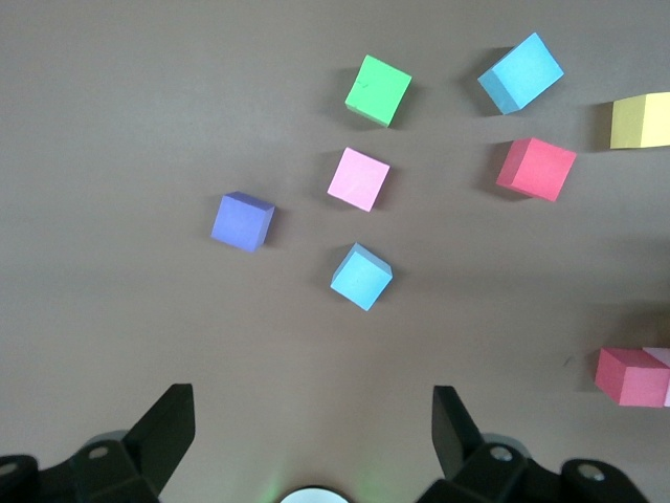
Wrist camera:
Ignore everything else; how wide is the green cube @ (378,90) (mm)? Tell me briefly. Looks like 58mm.
